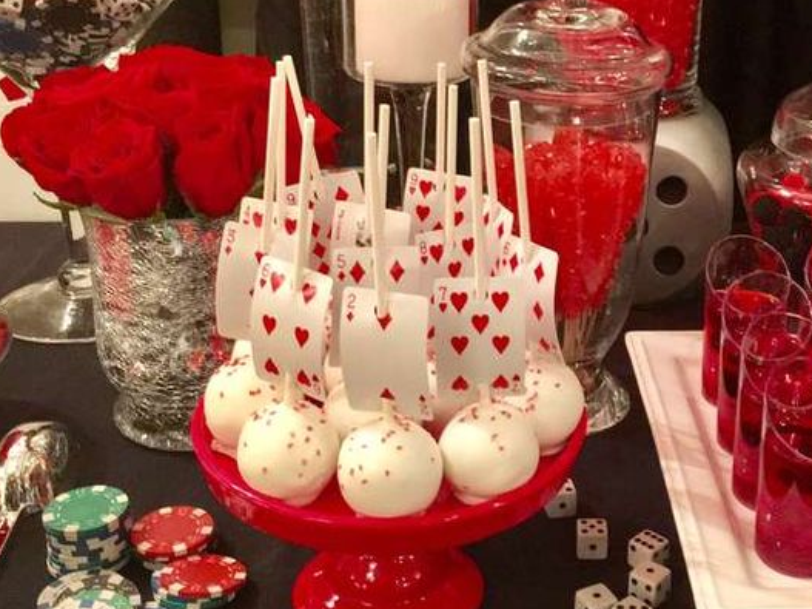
the mercury glass vase at pixel 154,319 camera depth - 1.099 meters
the mercury glass vase at pixel 154,319 → the glass jar with lid at pixel 580,153 length - 0.261 meters
which nearer the glass jar with lid at pixel 580,153 or the red cake stand at pixel 384,552 - the red cake stand
the mercury glass vase at pixel 154,319 max extent - 0.131 meters
